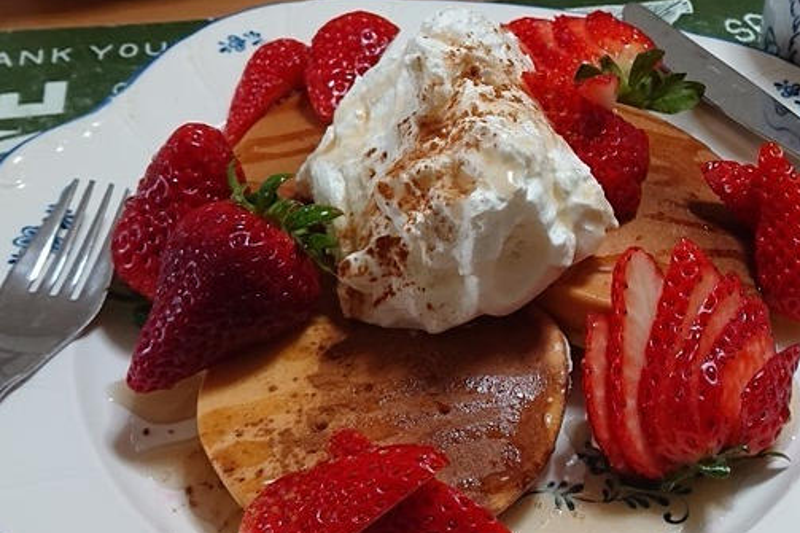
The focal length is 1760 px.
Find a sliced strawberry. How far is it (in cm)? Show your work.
Pixel: (683, 368)
Edges: (673, 250), (695, 466)
Span in the image = √((695 - 673)² + (466 - 250)²) = 217 px
Physical span ≈ 5.0 cm
Depth = focal length · physical span / span in the image = 1760 · 5.0 / 217 = 40.6 cm
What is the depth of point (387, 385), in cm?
41.9
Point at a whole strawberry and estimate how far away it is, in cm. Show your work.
Pixel: (229, 284)
Edges: (129, 385), (307, 206)
Span in the image = √((307 - 129)² + (385 - 206)²) = 252 px
Physical span ≈ 5.9 cm
Depth = focal length · physical span / span in the image = 1760 · 5.9 / 252 = 41.2 cm
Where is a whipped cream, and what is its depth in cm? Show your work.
Pixel: (450, 183)
Edges: (438, 15), (460, 323)
Span in the image = √((460 - 438)² + (323 - 15)²) = 309 px
Physical span ≈ 7.5 cm
Depth = focal length · physical span / span in the image = 1760 · 7.5 / 309 = 42.7 cm
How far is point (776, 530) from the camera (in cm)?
39.0
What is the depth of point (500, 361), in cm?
42.4
